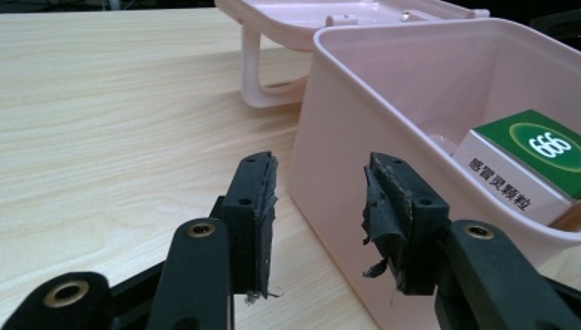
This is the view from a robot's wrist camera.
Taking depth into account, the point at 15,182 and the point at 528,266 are 11.6 inches apart.
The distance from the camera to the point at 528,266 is 2.4 inches.
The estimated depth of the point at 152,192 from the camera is 9.6 inches.
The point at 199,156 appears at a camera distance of 11.0 inches.
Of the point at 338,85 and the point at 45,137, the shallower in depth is the point at 338,85.
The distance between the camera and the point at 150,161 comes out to 10.4 inches.
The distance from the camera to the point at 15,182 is 9.1 inches.
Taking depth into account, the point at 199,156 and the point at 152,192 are 2.0 inches apart.
